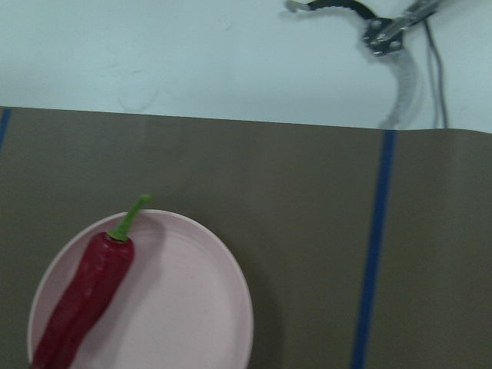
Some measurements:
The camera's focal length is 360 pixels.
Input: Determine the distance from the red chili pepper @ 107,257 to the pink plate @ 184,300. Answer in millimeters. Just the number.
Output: 75
